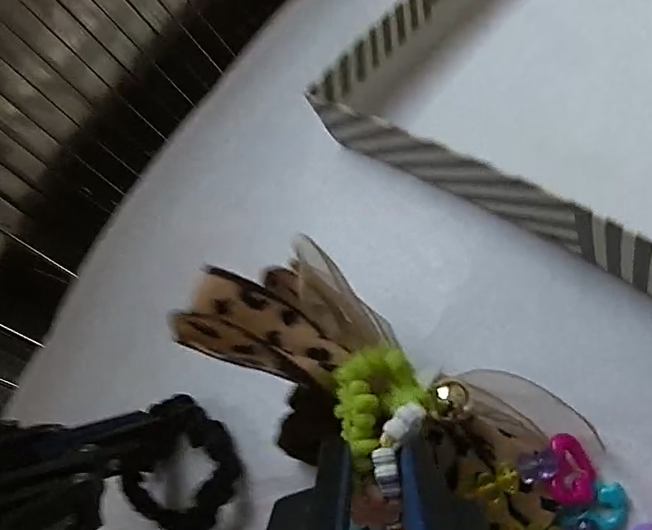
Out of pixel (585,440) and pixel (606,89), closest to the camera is pixel (585,440).
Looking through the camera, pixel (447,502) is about 9cm away.
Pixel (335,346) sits 15cm from the camera.
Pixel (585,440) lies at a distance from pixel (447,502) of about 8cm.
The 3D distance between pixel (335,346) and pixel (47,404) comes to 24cm.
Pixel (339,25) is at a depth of 33cm.
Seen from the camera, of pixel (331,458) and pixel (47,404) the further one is pixel (47,404).
